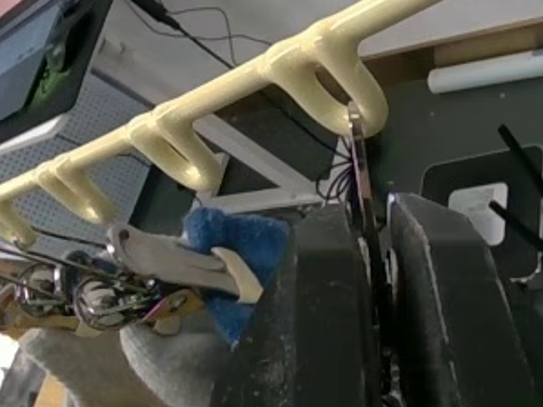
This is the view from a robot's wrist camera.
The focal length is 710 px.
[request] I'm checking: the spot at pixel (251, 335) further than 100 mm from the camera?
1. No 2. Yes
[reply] 1
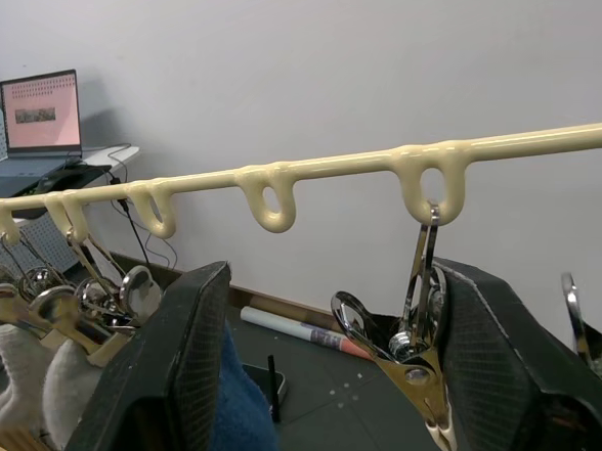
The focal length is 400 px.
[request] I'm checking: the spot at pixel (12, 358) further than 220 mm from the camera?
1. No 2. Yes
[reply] 1
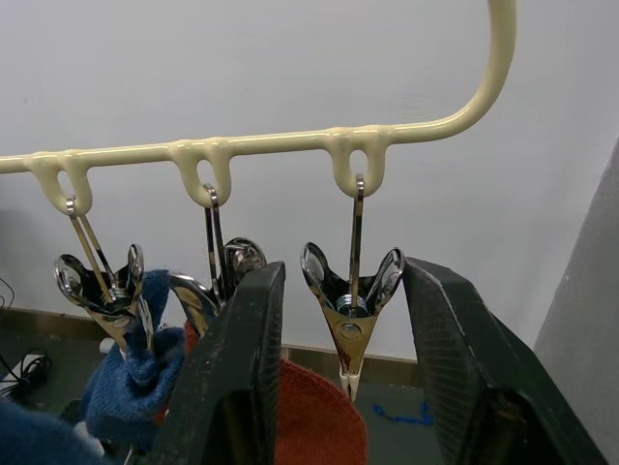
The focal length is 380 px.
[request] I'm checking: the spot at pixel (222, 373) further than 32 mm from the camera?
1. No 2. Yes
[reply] 2
